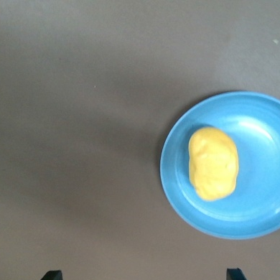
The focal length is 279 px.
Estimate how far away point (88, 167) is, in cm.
40.9
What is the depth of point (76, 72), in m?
0.368
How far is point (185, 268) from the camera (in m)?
0.437
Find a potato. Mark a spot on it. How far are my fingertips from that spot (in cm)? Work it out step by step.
Where the fingertips would meet: pixel (145, 274), depth ≈ 16.4 cm
Potato: pixel (212, 163), depth ≈ 32.2 cm
Forward = object depth - fingertip depth = 32.2 - 16.4 = 15.8 cm
Right of the fingertips ≈ 6.8 cm
Down from the fingertips ≈ -7.1 cm
Total distance = √(forward² + right² + down²) = √(15.8² + 6.8² + (-7.1)²) = 18.6 cm
